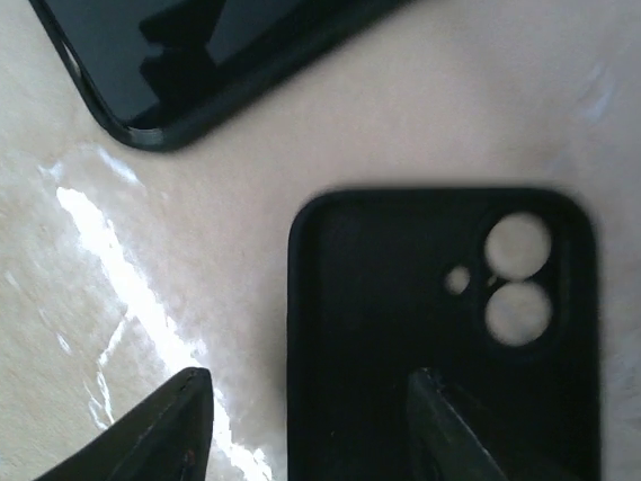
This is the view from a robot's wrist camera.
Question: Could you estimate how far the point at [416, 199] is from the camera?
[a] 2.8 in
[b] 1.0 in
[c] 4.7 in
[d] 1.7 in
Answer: c

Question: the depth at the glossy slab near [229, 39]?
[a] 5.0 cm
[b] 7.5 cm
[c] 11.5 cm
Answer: c

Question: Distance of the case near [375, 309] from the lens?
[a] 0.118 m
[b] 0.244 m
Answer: a

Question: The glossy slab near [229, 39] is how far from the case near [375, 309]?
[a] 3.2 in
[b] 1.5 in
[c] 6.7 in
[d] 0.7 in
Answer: a

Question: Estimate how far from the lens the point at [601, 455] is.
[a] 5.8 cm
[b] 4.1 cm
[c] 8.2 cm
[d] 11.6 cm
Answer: d

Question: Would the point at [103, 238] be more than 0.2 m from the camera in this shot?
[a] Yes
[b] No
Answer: b

